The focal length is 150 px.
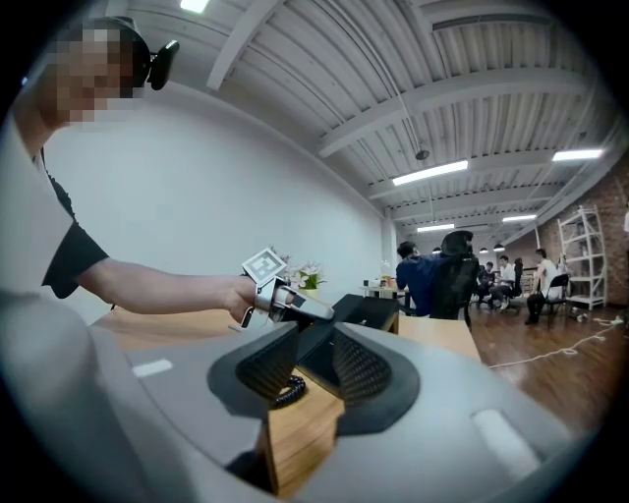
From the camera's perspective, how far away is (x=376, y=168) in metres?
2.649

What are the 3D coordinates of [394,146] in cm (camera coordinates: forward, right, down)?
(202.1, 131.9, -173.9)

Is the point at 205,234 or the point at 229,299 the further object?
the point at 205,234

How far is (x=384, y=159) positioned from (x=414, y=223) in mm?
3315

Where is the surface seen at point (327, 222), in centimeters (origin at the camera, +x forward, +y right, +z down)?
(227.4, 18.6, -43.6)

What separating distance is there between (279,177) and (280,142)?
531 millimetres

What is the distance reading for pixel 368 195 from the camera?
3.242 metres

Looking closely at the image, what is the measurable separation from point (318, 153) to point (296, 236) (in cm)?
136.5

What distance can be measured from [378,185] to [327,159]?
151.9cm

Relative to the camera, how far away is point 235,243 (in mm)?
1296

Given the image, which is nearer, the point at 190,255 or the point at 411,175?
the point at 190,255

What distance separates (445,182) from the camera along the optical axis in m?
2.577

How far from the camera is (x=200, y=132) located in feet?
3.273

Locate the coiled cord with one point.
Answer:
(288, 391)

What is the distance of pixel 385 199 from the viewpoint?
383.8cm

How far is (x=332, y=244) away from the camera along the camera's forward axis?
232.8 cm

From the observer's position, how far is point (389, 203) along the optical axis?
159.21 inches

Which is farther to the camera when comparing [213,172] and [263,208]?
[263,208]
